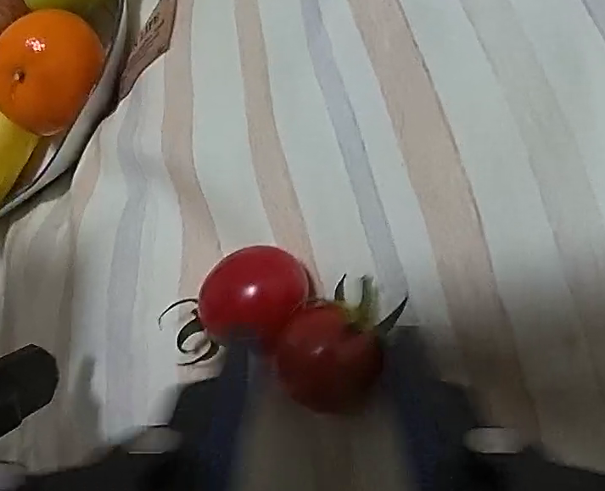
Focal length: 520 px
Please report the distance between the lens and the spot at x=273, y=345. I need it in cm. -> approximately 12.2 centimeters
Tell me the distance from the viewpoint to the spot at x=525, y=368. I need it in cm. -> approximately 10.1 centimeters
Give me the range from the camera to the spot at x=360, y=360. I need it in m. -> approximately 0.110 meters
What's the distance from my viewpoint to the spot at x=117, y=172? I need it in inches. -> approximately 7.6 inches
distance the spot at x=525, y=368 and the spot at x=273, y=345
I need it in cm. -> approximately 5.7 centimeters
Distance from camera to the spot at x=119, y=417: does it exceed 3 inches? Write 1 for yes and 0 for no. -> 1
